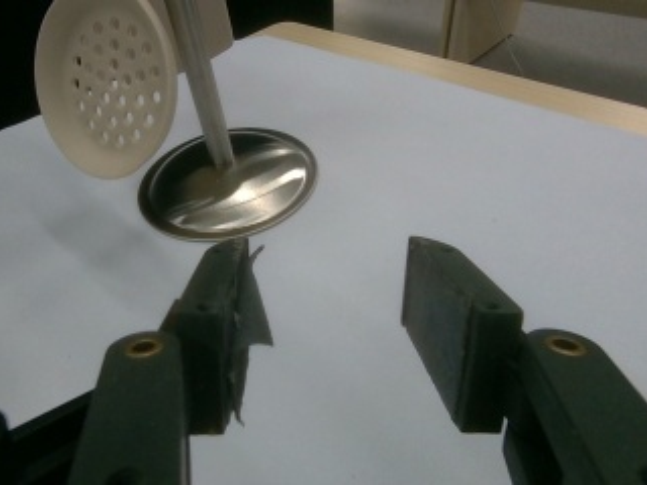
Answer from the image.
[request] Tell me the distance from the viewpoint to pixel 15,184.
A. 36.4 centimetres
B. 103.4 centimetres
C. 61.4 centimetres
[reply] A. 36.4 centimetres
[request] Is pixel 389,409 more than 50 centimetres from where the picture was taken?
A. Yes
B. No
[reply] B. No
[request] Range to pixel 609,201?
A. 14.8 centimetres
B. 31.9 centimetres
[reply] B. 31.9 centimetres
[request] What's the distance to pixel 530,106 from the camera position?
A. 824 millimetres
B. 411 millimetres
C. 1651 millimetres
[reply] B. 411 millimetres
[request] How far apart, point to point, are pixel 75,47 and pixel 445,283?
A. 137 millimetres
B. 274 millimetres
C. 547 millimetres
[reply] B. 274 millimetres
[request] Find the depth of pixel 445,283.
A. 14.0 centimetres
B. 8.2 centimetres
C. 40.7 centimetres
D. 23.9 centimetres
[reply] B. 8.2 centimetres
